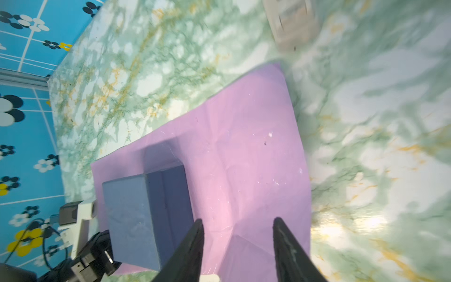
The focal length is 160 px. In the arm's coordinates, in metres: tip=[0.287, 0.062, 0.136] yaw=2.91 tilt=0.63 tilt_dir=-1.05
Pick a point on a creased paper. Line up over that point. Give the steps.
Creased paper: at (243, 158)
Spot straight below the gripper: (280, 175)
Offset right in the picture ≈ -0.052 m
Offset up in the picture ≈ 0.017 m
Picture right, in the arm's axes = (cos(yaw), sin(yaw)) = (cos(2.91), sin(2.91)) = (-0.973, 0.230)
Picture up, in the arm's axes = (-sin(yaw), cos(yaw)) = (-0.230, -0.973)
Move = offset right × picture right + offset up × picture up = -0.052 × (-0.973, 0.230) + 0.017 × (-0.230, -0.973) = (0.047, -0.029) m
New position = tip + move = (0.287, 0.062) + (0.047, -0.029) = (0.334, 0.033) m
Length of the move = √(0.047² + (-0.029)²) = 0.055 m
Lined up already (within 0.02 m)? 0.055 ≥ 0.02, so no
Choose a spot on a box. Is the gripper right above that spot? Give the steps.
Box: at (136, 214)
Spot straight below the gripper: (280, 175)
Offset right in the picture ≈ -0.199 m
Offset up in the picture ≈ -0.061 m
Picture right, in the arm's axes = (cos(yaw), sin(yaw)) = (cos(2.91), sin(2.91)) = (-0.973, 0.230)
Picture up, in the arm's axes = (-sin(yaw), cos(yaw)) = (-0.230, -0.973)
Move = offset right × picture right + offset up × picture up = -0.199 × (-0.973, 0.230) + (-0.061) × (-0.230, -0.973) = (0.208, 0.014) m
New position = tip + move = (0.287, 0.062) + (0.208, 0.014) = (0.495, 0.076) m
Length of the move = √(0.208² + 0.014²) = 0.208 m
Lined up (within 0.02 m)? 0.208 ≥ 0.02, so no
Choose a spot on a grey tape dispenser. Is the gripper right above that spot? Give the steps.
Grey tape dispenser: at (290, 21)
Spot straight below the gripper: (280, 175)
Offset right in the picture ≈ 0.018 m
Offset up in the picture ≈ 0.159 m
Picture right, in the arm's axes = (cos(yaw), sin(yaw)) = (cos(2.91), sin(2.91)) = (-0.973, 0.230)
Picture up, in the arm's axes = (-sin(yaw), cos(yaw)) = (-0.230, -0.973)
Move = offset right × picture right + offset up × picture up = 0.018 × (-0.973, 0.230) + 0.159 × (-0.230, -0.973) = (-0.054, -0.151) m
New position = tip + move = (0.287, 0.062) + (-0.054, -0.151) = (0.233, -0.089) m
Length of the move = √((-0.054)² + (-0.151)²) = 0.160 m
Lined up (within 0.02 m)? 0.160 ≥ 0.02, so no
